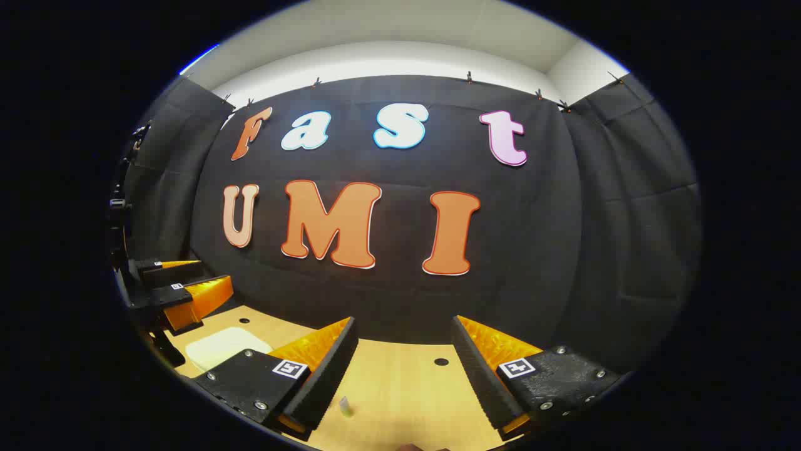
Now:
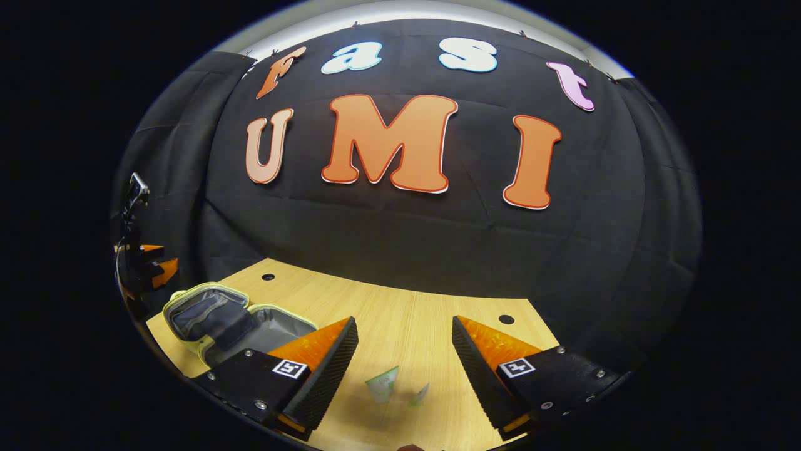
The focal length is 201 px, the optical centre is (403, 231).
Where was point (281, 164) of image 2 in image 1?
[251, 234]
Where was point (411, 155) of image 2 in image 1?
[345, 238]
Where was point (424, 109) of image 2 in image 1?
[354, 198]
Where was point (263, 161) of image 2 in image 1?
[237, 228]
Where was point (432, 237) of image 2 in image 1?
[367, 300]
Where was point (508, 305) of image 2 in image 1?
[441, 350]
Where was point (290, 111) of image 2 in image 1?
[256, 188]
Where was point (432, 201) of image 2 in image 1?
[364, 273]
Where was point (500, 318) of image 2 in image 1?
[436, 361]
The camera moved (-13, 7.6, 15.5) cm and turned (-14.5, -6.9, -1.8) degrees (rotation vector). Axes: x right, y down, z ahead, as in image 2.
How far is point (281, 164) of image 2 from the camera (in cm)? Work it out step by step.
In image 1: (251, 234)
Lens distortion: too large to triangulate
Depth ≈ 55.7 cm
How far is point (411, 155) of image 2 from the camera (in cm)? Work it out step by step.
In image 1: (345, 238)
Lens distortion: too large to triangulate
Depth ≈ 48.3 cm
